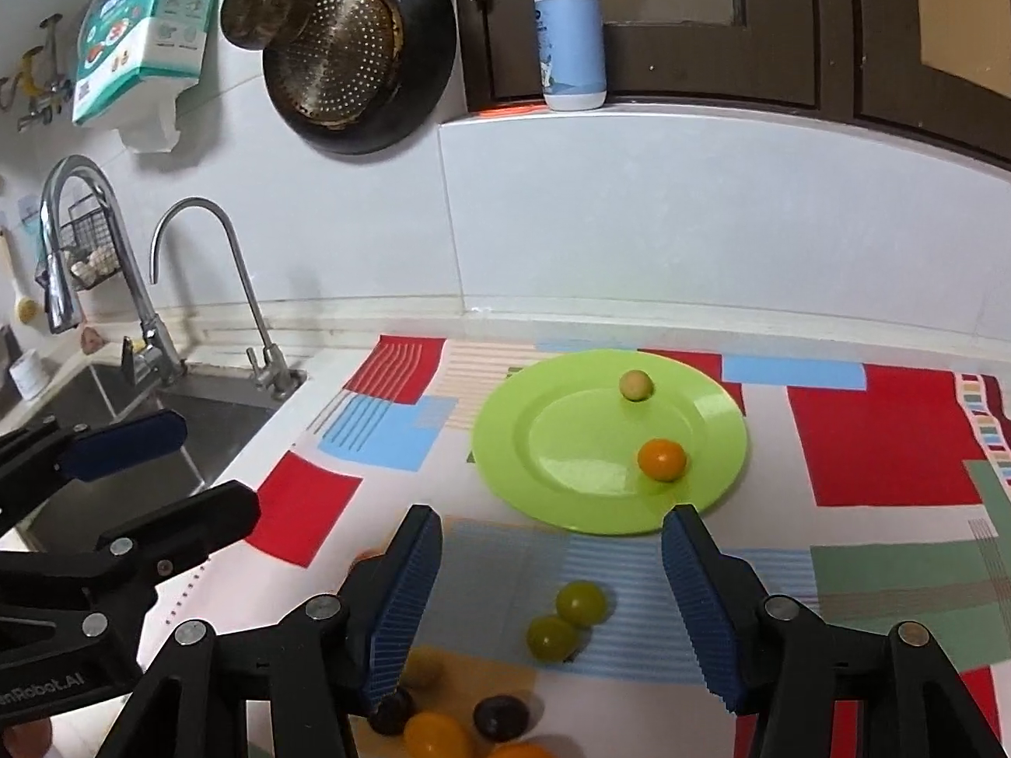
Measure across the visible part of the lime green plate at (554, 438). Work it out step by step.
Real size: about 21.5 cm
Edges: (472, 442), (748, 442)
Size in pixels = 748 - 472 = 276 px
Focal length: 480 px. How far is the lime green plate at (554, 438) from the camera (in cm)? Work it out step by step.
Depth = focal length * real size / size in pixels = 480 * 21.5 / 276 = 37.4 cm
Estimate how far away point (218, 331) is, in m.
0.607
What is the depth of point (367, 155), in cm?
42.7
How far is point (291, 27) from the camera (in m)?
0.300
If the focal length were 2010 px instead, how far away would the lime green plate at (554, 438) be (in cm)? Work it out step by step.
Depth = focal length * real size / size in pixels = 2010 * 21.5 / 276 = 156.6 cm
